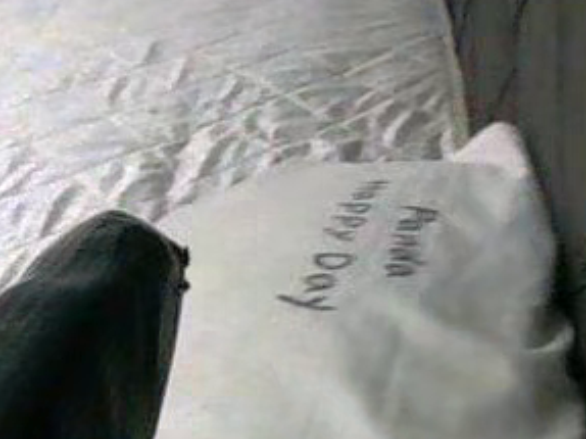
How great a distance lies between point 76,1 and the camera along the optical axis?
128.1 cm

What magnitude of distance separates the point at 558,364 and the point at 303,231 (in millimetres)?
173

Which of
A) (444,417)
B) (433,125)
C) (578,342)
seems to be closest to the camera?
(444,417)

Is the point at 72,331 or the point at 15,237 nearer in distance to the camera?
the point at 72,331

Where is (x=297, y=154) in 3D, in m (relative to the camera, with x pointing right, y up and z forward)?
(0.006, 0.070, 0.900)

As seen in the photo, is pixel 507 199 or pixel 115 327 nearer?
pixel 115 327

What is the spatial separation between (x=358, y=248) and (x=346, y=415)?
137mm

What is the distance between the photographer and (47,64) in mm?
1104

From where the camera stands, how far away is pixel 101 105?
3.310ft

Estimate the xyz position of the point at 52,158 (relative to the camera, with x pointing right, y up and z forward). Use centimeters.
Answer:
(-25.2, 6.4, 91.5)

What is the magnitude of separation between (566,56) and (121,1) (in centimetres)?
92.7

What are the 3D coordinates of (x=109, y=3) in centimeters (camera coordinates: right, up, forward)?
(-26.7, 32.0, 126.8)

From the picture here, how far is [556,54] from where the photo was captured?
49.9 cm

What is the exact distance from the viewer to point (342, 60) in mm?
1075

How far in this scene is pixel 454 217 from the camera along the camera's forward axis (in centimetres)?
51.6

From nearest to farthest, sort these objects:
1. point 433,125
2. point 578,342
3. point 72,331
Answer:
point 72,331, point 578,342, point 433,125

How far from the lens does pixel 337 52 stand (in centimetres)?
109.2

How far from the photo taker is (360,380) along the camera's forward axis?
0.38 metres

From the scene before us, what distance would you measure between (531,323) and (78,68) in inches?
31.35

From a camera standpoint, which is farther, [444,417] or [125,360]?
[444,417]

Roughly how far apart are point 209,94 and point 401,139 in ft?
0.82

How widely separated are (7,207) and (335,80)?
0.41 metres

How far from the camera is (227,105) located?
0.99 metres
